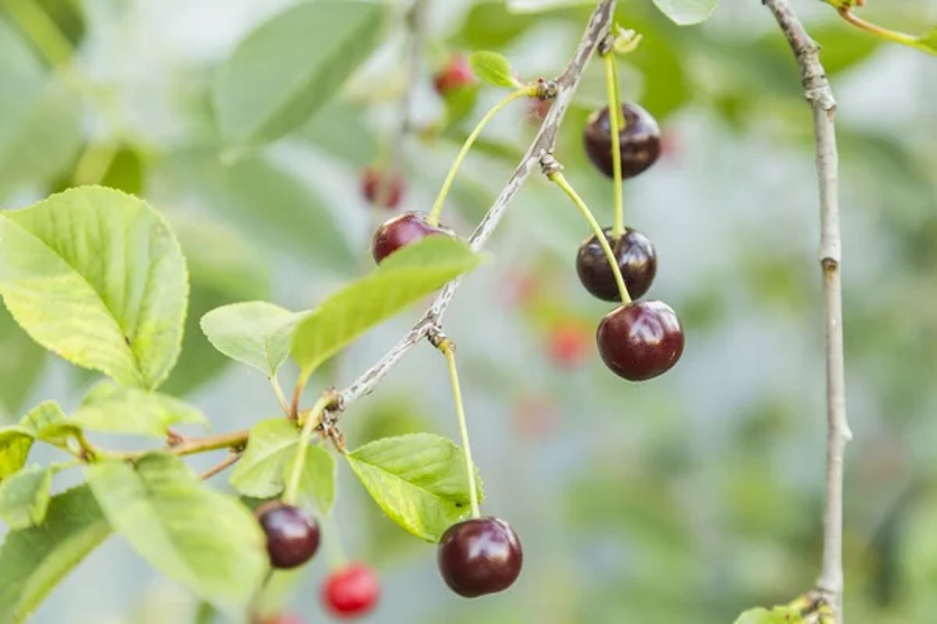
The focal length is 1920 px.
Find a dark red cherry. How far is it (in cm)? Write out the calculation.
Position in the image: (641, 340)
Edge pixels: (598, 348), (681, 331)
Span in the image = √((681 − 598)² + (348 − 331)²) = 85 px
Real span ≈ 1.8 cm
Depth = focal length × real span ÷ span in the image = 1920 × 1.8 ÷ 85 = 40.7 cm
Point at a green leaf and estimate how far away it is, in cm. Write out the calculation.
Position in the image: (380, 297)
Edge pixels: (294, 353), (463, 242)
Span in the image = √((463 − 294)² + (353 − 242)²) = 202 px
Real span ≈ 3.6 cm
Depth = focal length × real span ÷ span in the image = 1920 × 3.6 ÷ 202 = 34.2 cm
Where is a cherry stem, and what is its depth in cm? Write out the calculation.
Position in the image: (616, 141)
Edge pixels: (611, 52), (619, 237)
Span in the image = √((619 − 611)² + (237 − 52)²) = 185 px
Real span ≈ 4.4 cm
Depth = focal length × real span ÷ span in the image = 1920 × 4.4 ÷ 185 = 45.7 cm
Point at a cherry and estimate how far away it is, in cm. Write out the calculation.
Position in the image: (480, 557)
Edge pixels: (439, 565), (520, 548)
Span in the image = √((520 − 439)² + (565 − 548)²) = 83 px
Real span ≈ 1.7 cm
Depth = focal length × real span ÷ span in the image = 1920 × 1.7 ÷ 83 = 39.3 cm
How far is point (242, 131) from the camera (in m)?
0.602
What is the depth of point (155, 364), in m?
0.388
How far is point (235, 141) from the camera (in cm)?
60.2
